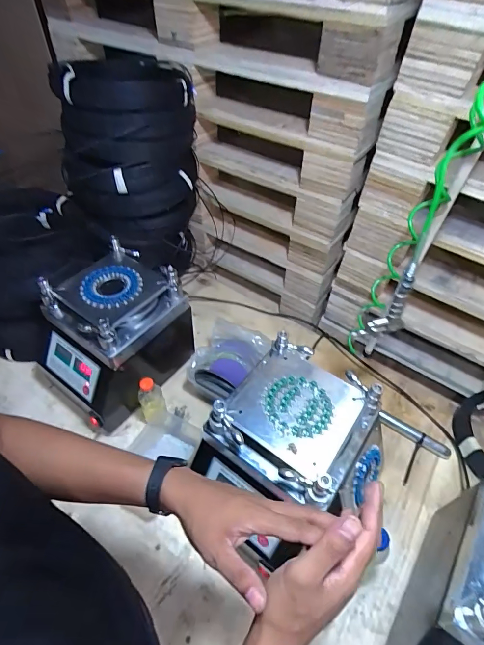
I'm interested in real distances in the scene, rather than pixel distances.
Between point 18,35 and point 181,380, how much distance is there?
3.763 feet

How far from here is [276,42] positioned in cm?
85.9

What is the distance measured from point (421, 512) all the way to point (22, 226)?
3.811ft

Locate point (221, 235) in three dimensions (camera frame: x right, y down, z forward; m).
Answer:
(-0.070, -0.298, 1.239)

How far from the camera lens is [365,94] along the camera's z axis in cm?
71.5

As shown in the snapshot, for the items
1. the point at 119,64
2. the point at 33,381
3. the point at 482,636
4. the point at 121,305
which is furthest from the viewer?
the point at 119,64

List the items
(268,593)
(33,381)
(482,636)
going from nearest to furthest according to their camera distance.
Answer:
1. (268,593)
2. (482,636)
3. (33,381)

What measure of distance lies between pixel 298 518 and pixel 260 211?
2.952 feet

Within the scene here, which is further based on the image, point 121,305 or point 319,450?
point 121,305

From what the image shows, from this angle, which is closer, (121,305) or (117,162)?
(121,305)

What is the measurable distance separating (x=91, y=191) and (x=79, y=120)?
162 millimetres

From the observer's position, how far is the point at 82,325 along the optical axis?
0.665 m

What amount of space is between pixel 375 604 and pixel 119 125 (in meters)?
1.017

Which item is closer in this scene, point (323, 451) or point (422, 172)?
point (323, 451)

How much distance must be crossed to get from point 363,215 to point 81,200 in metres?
0.723

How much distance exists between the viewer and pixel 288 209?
3.557 ft

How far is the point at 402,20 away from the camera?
684mm

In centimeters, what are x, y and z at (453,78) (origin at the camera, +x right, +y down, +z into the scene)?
(36.2, -41.7, 62.1)

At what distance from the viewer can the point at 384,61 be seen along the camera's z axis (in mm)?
694

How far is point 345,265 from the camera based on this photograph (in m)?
0.980

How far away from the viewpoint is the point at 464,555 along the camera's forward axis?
1.613 ft

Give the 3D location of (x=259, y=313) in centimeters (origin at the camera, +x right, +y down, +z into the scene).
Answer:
(5.4, -2.6, 109.2)

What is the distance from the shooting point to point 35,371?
0.893 metres
